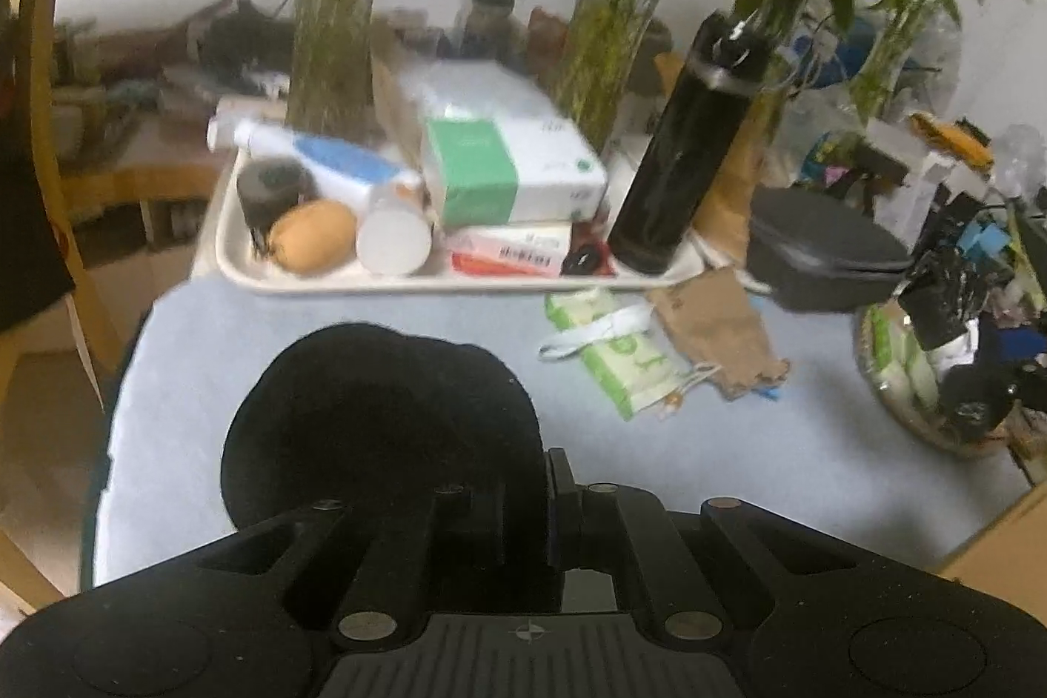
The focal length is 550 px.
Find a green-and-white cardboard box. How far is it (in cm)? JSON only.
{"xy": [490, 171], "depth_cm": 39.1}
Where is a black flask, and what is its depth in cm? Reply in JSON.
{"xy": [720, 81], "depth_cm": 36.6}
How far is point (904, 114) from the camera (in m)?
0.74
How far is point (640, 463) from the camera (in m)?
0.35
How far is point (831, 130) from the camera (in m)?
0.61
